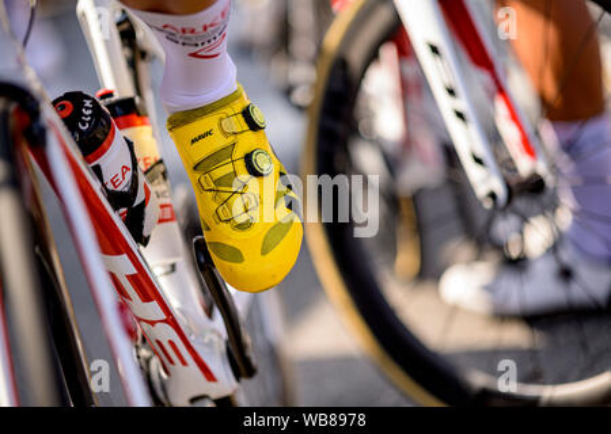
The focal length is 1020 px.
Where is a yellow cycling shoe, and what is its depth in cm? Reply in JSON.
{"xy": [238, 193], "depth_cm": 102.5}
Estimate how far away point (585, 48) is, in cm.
135.3
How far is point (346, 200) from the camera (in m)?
1.260
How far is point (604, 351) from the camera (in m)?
1.456
